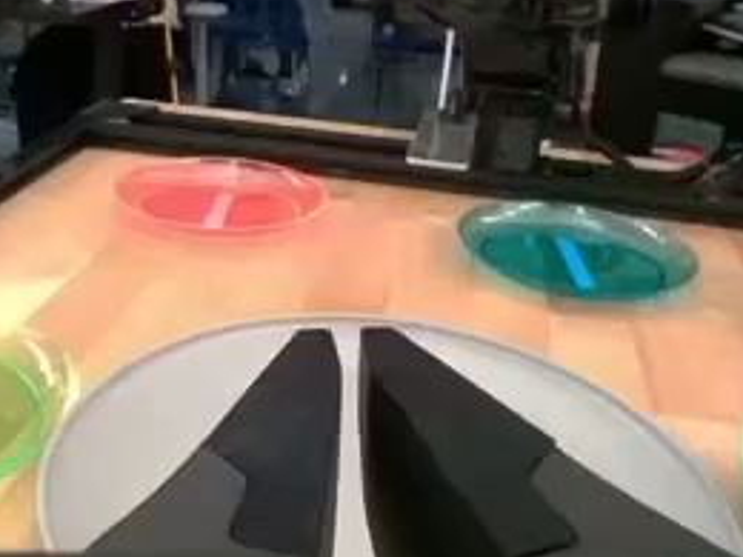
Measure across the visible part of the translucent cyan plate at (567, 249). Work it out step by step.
Real size ≈ 14.9 cm
Edges: (462, 238), (695, 264)
Size in the image = √((695 - 462)² + (264 - 238)²) = 234 px
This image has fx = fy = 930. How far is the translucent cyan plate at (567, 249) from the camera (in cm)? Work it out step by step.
Distance = focal length · real size / size in the image = 930 · 14.9 / 234 = 59.2 cm
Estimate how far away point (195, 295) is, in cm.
53.6
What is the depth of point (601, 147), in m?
0.78
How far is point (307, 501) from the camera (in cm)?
6.5
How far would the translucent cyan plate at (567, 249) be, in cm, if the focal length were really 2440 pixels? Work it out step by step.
Distance = focal length · real size / size in the image = 2440 · 14.9 / 234 = 155.4 cm
